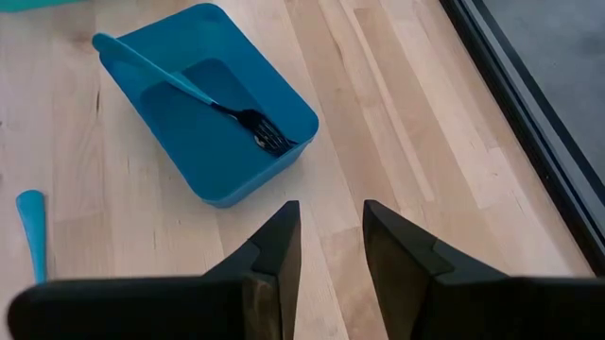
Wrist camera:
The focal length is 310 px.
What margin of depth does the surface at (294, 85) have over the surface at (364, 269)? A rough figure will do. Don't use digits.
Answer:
three inches
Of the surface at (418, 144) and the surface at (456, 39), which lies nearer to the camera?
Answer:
the surface at (418, 144)
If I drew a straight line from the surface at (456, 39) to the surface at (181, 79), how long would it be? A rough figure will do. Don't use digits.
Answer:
fifteen inches
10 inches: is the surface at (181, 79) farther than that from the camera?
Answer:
yes
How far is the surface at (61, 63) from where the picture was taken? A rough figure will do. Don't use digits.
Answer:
thirteen inches
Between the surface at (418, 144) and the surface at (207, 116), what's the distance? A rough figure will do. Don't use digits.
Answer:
ten inches
